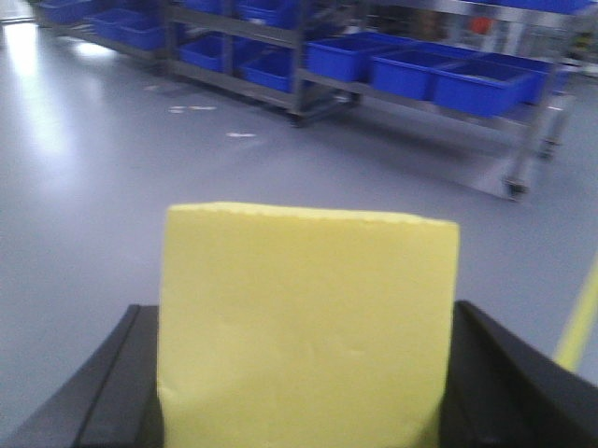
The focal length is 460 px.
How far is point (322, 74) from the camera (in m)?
2.71
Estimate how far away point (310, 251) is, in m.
0.09
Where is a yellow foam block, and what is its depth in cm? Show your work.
Location: (303, 328)
Opposite edges: (159, 322), (449, 341)
Size in pixels = sqrt((449 - 159)^2 + (341 - 322)^2) = 291 px
Real size ≈ 5.8 cm
Distance from the camera = focal length * real size / size in pixels = 460 * 5.8 / 291 = 9.2 cm
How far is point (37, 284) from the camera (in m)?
1.62
